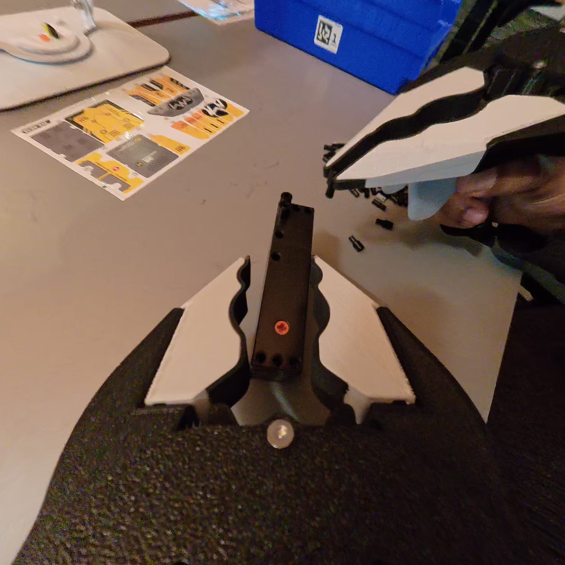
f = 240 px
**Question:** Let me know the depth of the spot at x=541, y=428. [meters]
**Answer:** The depth is 0.152 m.

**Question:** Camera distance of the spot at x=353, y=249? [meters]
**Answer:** About 0.220 m.

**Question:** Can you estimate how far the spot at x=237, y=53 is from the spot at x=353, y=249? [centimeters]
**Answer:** roughly 36.0 cm

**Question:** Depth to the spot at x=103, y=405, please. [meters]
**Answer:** Somewhere near 0.061 m.

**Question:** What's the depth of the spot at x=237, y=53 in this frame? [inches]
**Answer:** That's 13.8 in.

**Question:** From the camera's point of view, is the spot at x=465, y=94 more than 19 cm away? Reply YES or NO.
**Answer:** NO

